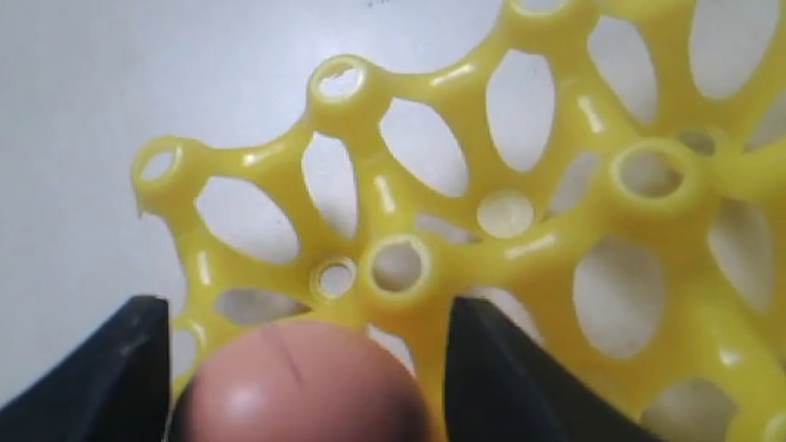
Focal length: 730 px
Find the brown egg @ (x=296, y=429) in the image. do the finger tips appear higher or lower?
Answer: Higher.
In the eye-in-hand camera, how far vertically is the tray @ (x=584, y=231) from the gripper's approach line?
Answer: Up: 0.8 centimetres.
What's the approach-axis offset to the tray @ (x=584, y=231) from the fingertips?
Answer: Approx. 2.6 centimetres.
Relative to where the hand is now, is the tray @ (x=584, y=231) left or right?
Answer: Right.
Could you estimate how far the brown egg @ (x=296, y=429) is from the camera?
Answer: Approx. 9.9 centimetres.
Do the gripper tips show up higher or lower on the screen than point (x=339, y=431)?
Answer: Higher.
